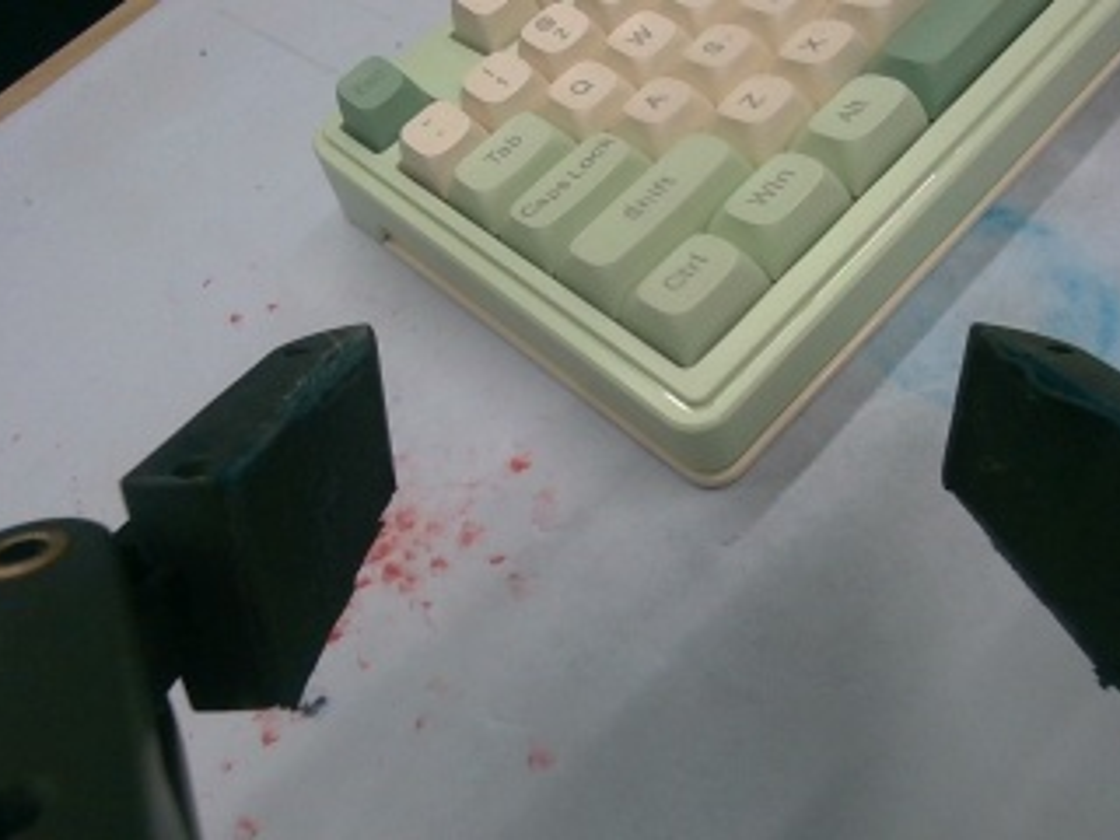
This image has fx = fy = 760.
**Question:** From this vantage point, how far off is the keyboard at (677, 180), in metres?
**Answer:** about 0.145 m

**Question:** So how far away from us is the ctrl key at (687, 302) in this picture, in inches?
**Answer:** about 5.1 in

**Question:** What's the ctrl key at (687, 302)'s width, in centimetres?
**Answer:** about 2.2 cm

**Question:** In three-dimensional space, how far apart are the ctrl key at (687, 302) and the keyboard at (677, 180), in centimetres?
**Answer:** about 3.0 cm

